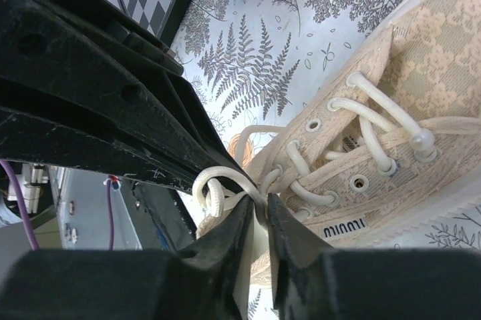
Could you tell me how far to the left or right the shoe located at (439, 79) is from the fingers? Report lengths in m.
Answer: For the shoe located at (439, 79): 0.086 metres right.
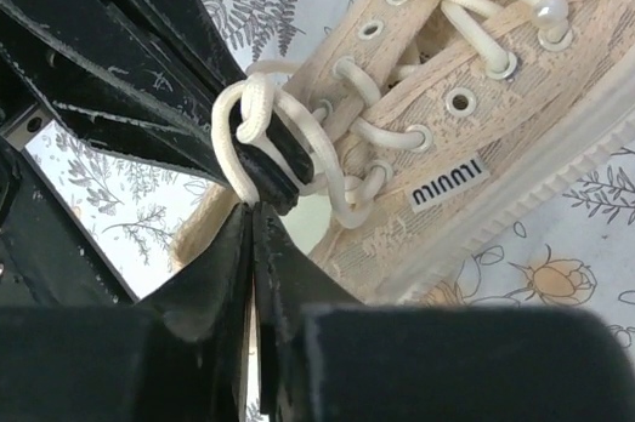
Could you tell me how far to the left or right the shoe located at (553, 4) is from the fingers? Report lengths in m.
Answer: For the shoe located at (553, 4): 0.082 metres right.
